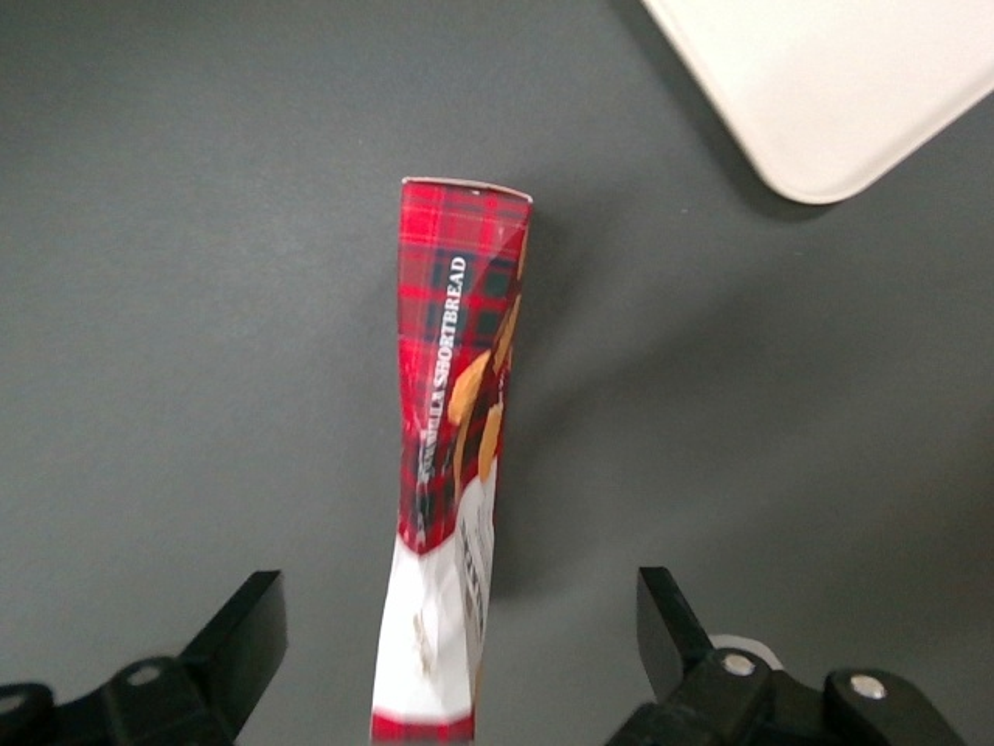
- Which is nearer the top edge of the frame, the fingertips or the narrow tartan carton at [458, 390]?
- the narrow tartan carton at [458, 390]
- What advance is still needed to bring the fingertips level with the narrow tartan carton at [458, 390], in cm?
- 3.6 centimeters
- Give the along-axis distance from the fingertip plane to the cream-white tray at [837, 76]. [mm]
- 135 millimeters
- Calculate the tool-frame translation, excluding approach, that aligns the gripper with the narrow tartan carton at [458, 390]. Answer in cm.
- left: 0.1 centimeters, up: 4.4 centimeters
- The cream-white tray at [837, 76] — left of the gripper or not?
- nope
